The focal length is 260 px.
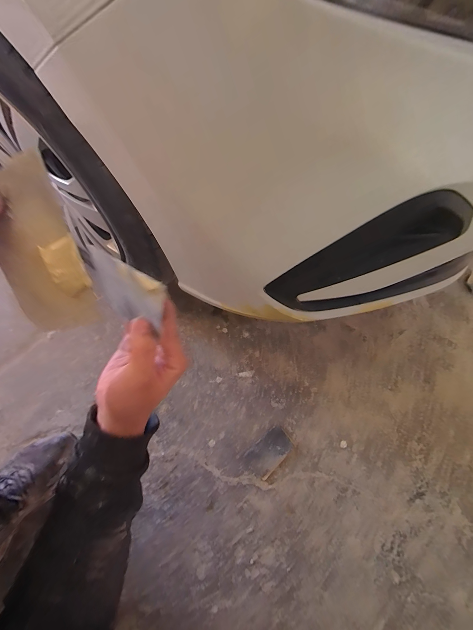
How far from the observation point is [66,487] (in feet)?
0.872

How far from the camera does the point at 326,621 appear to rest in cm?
46.1

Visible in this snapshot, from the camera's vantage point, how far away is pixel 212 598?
1.579ft

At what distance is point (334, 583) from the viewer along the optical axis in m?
0.488

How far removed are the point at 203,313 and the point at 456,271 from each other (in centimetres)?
61.7

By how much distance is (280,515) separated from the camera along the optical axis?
0.555 meters

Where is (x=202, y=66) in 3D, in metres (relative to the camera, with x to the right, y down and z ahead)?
(-0.029, -0.223, 0.257)

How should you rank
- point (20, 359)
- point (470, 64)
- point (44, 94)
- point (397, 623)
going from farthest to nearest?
point (20, 359), point (397, 623), point (44, 94), point (470, 64)

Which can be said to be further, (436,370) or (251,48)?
(436,370)

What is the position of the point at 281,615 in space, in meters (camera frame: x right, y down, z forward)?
(0.091, 0.600, 0.467)

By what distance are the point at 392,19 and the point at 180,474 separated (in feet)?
2.425

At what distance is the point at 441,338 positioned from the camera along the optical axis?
0.772 meters

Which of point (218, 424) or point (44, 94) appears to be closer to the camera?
point (44, 94)

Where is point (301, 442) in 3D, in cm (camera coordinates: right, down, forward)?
(16.5, 32.5, 62.0)

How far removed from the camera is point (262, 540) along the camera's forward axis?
0.527 m

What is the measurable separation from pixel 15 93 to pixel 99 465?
0.487 metres

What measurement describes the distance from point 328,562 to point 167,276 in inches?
28.16

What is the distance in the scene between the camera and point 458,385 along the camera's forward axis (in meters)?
0.692

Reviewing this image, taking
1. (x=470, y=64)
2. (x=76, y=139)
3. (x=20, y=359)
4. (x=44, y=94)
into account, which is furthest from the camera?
(x=20, y=359)

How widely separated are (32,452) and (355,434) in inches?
29.64

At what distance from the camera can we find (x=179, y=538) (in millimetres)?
525

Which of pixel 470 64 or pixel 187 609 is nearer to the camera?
pixel 470 64

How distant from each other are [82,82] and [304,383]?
0.685 metres
